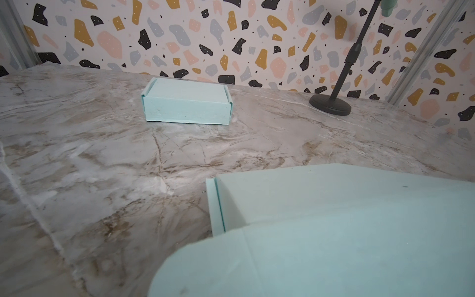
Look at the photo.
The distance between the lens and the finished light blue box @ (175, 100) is 285 mm.
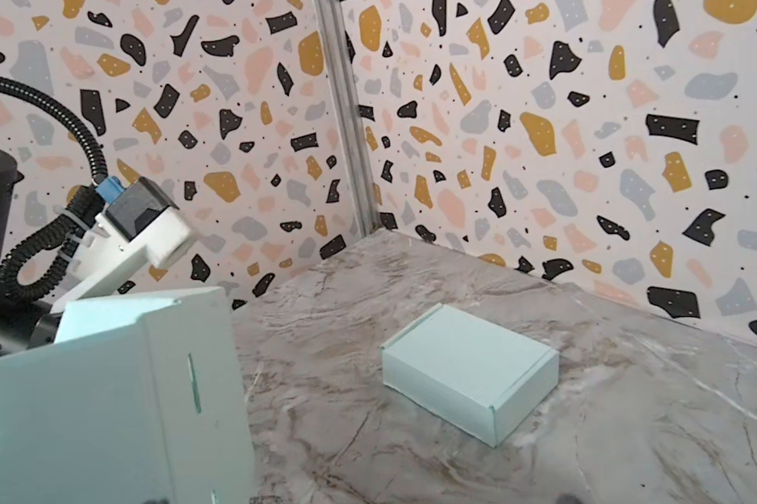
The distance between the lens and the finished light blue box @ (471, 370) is 530 mm.
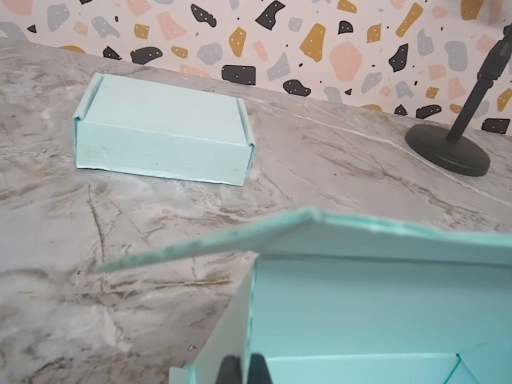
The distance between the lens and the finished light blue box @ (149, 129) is 310 mm.
